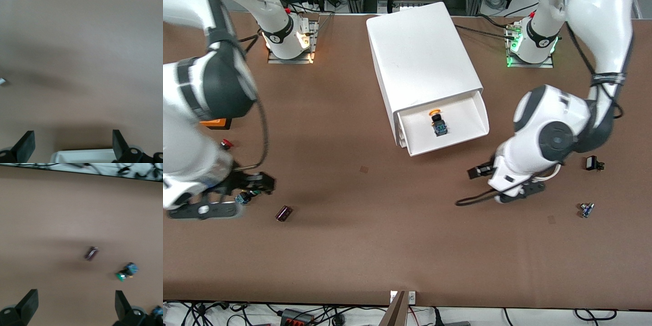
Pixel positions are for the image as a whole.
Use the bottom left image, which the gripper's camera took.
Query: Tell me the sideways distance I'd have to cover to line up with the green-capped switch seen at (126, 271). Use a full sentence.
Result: The off-center distance of the green-capped switch seen at (126, 271) from the gripper centerline is 16.5 cm to the right.
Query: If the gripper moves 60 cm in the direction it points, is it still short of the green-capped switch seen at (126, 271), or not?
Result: No.
